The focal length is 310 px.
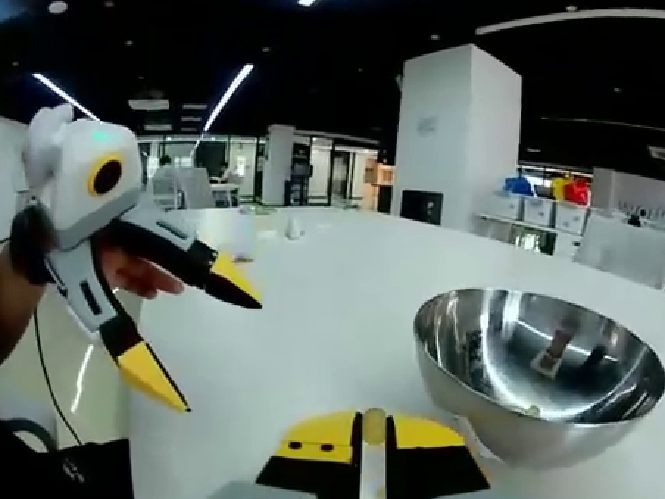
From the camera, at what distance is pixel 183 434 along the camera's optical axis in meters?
0.187

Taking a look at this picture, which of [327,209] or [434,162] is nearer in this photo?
[327,209]

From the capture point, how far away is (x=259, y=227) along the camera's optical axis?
1.078 m

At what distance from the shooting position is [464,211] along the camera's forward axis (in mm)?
2756

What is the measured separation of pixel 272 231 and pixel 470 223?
236.3 centimetres

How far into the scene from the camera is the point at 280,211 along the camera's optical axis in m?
1.593

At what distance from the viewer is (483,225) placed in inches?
111.94

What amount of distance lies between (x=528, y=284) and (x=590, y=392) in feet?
1.646

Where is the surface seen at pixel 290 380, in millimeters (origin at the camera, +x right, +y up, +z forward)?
(-42, -123, 275)

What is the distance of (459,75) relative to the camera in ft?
8.673

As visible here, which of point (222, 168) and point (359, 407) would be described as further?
point (222, 168)

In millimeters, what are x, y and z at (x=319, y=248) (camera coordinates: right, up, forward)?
(-33, 4, 814)

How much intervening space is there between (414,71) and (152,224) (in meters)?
3.827

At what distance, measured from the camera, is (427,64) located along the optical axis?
118.25 inches

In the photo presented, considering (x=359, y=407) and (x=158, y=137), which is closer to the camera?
(x=359, y=407)

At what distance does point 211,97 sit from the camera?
17.330 feet

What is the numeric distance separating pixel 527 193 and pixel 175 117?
22.104 ft

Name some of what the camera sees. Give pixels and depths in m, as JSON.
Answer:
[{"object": "small yellow qq candy", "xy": [372, 424], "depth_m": 0.103}]
